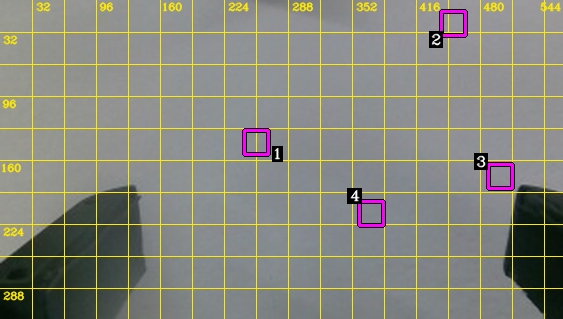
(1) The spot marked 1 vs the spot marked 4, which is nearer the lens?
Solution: spot marked 4
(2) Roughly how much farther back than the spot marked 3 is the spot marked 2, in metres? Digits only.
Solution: 0.08
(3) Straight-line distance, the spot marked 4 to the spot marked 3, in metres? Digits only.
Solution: 0.05
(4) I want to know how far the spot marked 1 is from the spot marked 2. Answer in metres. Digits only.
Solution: 0.14
